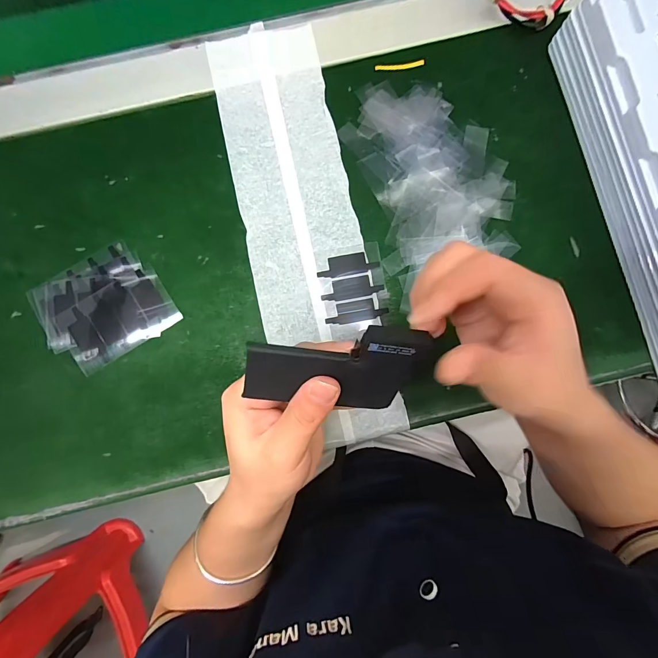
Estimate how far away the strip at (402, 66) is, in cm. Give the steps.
Edge pixels: (374, 69), (425, 63)
Real size ~ 4.1 cm
Size in the image = sqrt((425 - 374)**2 + (69 - 63)**2) = 51 px
Focal length ~ 360 px
Distance from the camera = focal length * real size / size in the image = 360 * 4.1 / 51 = 28.9 cm
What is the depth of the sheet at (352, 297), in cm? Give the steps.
Edge pixels: (353, 251), (353, 339)
Real size ~ 6.9 cm
Size in the image = 339 - 251 = 88 px
Distance from the camera = focal length * real size / size in the image = 360 * 6.9 / 88 = 28.2 cm
